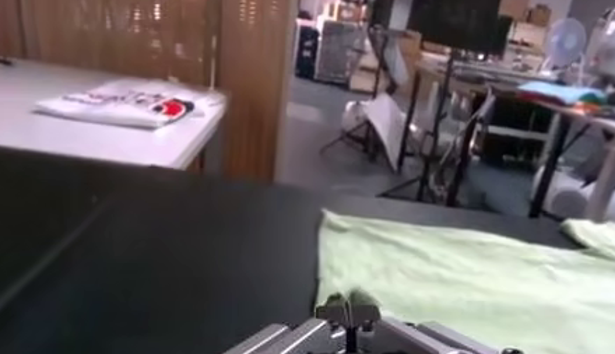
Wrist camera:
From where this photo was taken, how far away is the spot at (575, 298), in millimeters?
427 millimeters
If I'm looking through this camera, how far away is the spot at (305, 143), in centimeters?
367.4 centimeters
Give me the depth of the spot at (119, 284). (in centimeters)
36.5 centimeters
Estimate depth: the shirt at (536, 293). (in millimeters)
430 millimeters
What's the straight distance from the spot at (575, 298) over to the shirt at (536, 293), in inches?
1.5 inches
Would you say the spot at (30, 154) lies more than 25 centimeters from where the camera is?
yes
